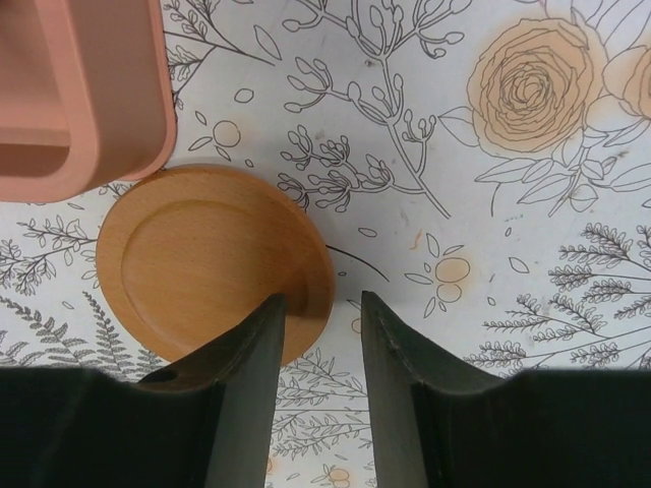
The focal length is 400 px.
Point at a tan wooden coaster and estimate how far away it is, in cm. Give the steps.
Location: (199, 241)
Edge pixels: (96, 260), (331, 267)
Size in the image = √((331 - 96)² + (267 - 260)²) = 235 px
Actual size ≈ 8.9 cm
Distance from the camera = focal length × actual size / size in the image = 400 × 8.9 / 235 = 15.1 cm
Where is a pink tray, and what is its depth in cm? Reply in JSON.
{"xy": [86, 111], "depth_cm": 9.3}
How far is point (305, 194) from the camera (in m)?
0.139
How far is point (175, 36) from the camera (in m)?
0.119
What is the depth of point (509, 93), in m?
0.121
